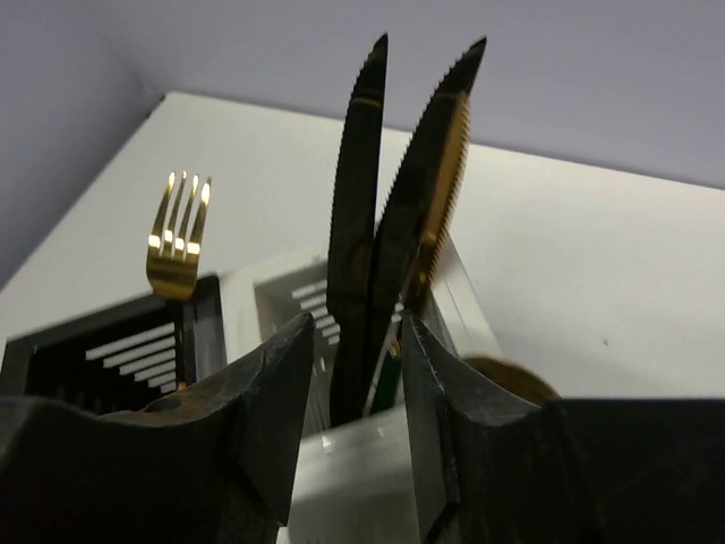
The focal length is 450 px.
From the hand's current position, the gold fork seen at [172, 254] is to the left.
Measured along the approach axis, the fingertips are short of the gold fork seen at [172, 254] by 4.2 centimetres.
